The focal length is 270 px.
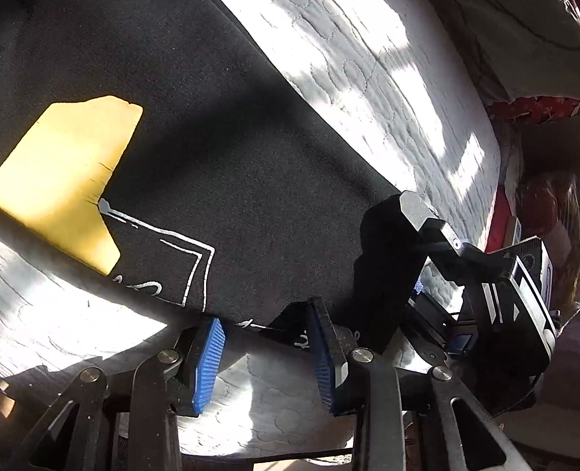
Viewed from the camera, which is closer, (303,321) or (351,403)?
(351,403)

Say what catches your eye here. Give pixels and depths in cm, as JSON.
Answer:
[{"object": "white quilted mattress", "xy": [346, 52], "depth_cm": 14.0}]

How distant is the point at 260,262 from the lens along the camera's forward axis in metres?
0.12

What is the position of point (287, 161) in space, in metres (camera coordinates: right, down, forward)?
(-0.001, -0.033, 0.118)

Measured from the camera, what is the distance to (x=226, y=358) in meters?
0.12

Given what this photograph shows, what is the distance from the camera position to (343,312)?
0.473ft

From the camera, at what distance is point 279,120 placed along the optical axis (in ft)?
0.37

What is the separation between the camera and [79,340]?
0.280ft

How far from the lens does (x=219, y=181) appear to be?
102 mm

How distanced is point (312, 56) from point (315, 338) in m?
0.14

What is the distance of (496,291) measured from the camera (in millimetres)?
111

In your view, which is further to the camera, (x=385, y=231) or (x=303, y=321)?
(x=385, y=231)

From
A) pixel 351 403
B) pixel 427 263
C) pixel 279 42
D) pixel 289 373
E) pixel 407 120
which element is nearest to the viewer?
pixel 351 403

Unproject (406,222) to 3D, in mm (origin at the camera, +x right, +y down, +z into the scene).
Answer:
(60, -7, 129)

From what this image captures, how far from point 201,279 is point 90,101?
8.2 cm

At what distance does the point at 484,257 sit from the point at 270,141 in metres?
0.12

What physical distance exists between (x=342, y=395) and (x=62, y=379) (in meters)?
0.13

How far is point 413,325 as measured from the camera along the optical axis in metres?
0.18
